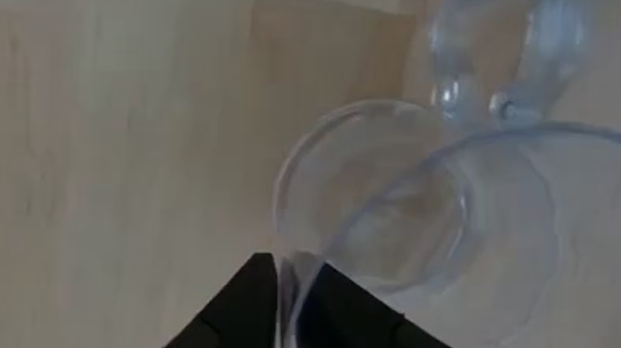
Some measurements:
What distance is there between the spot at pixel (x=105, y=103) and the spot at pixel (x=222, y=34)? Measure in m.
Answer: Looks like 0.043 m.
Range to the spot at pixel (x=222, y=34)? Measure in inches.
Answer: Estimated at 6.2 in.
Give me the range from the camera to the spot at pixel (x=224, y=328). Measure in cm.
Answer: Its depth is about 7.0 cm.
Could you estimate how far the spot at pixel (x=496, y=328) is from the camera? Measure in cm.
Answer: Approximately 19.3 cm.
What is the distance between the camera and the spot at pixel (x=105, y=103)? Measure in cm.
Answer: 15.6 cm from the camera.
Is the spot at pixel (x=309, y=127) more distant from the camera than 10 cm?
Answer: Yes.
